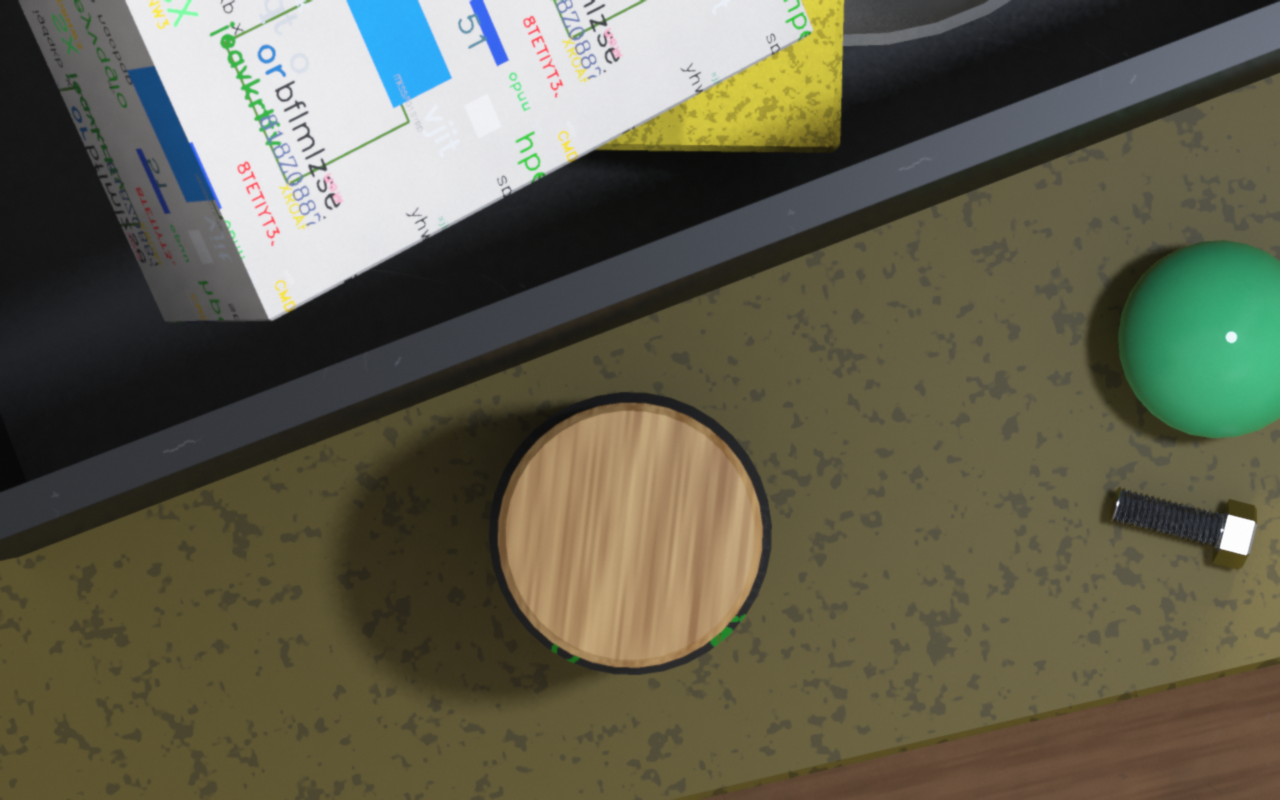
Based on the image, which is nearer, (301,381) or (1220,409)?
(301,381)

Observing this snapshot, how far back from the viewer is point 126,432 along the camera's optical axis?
1211mm

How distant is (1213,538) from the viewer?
3.946ft

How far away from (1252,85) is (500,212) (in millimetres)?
207

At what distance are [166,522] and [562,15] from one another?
0.24 meters

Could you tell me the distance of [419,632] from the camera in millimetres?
1213

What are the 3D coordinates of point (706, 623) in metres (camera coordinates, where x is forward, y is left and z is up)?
(1.103, -0.016, -0.055)

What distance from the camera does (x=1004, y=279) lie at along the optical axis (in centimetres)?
121.4

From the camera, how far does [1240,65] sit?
101.2 cm

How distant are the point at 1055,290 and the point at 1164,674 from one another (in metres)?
0.11

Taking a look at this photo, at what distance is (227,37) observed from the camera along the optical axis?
1.00 meters

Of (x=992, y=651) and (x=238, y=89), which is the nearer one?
(x=238, y=89)

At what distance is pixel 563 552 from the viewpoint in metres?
1.10

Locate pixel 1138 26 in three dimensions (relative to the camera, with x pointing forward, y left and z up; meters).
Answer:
(1.212, -0.135, 0.101)

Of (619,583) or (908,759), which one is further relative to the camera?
(908,759)

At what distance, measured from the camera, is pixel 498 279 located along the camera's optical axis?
1.21 metres

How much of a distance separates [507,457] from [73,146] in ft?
0.47
